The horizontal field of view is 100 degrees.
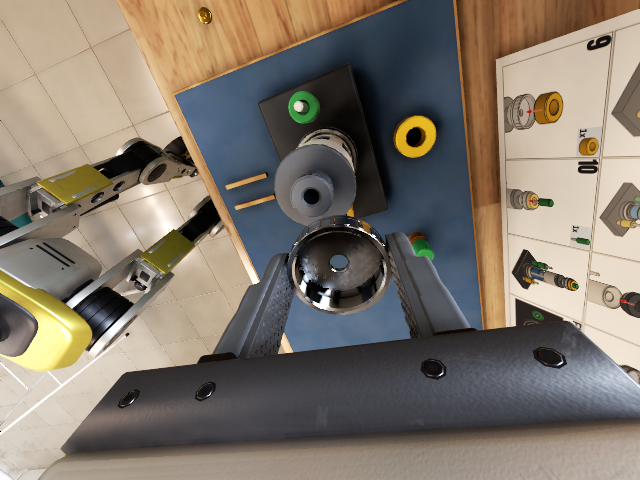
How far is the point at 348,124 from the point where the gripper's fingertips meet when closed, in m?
0.208

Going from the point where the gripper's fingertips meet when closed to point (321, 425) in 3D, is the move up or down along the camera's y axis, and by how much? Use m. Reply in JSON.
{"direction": "down", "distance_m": 0.023}

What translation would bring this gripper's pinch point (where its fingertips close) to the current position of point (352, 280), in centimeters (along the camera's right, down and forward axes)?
(0.8, 1.2, 0.0)

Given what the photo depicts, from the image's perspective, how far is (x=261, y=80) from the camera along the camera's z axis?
0.311 m

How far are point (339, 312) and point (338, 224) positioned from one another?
0.170 feet

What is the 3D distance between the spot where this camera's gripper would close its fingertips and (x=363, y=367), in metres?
0.096

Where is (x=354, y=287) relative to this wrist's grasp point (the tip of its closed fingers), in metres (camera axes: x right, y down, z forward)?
(0.009, 0.017, 0.002)

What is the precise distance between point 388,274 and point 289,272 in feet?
0.167

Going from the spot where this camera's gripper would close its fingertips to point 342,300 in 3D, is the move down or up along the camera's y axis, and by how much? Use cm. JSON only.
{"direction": "down", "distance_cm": 2.4}

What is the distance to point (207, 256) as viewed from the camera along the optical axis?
1.450 meters

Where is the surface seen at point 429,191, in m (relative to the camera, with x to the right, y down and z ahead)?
(0.142, -0.063, 0.348)

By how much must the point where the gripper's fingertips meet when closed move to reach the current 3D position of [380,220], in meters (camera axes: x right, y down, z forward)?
(0.073, -0.038, 0.218)

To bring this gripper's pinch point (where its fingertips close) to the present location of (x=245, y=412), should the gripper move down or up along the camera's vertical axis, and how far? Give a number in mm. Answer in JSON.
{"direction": "down", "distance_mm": 24}

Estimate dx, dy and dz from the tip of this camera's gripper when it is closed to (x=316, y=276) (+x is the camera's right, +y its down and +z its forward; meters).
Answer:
(-0.013, 0.010, 0.001)

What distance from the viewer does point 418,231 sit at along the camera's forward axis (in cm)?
37.2

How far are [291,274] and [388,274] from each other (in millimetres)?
50

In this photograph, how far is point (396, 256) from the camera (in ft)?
0.394

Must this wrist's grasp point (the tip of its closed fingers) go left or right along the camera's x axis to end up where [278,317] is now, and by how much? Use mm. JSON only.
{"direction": "left", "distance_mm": 29}

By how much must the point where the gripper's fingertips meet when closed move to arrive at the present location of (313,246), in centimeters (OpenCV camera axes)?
(-1.4, -0.7, -0.7)

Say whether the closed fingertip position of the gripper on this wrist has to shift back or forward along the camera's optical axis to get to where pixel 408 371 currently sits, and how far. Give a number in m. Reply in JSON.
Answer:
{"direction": "back", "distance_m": 0.098}
